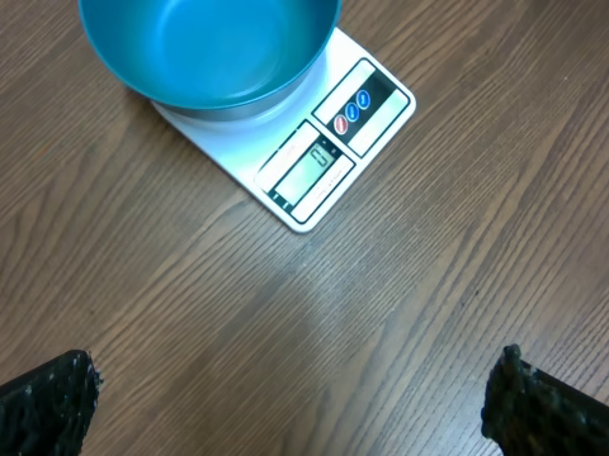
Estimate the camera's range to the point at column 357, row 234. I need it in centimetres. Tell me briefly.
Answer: I'd say 34.5 cm.
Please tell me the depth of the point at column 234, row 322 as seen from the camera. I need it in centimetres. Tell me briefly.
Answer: About 33.1 cm from the camera.
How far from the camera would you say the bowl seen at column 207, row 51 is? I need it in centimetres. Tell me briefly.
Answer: 31.8 cm.
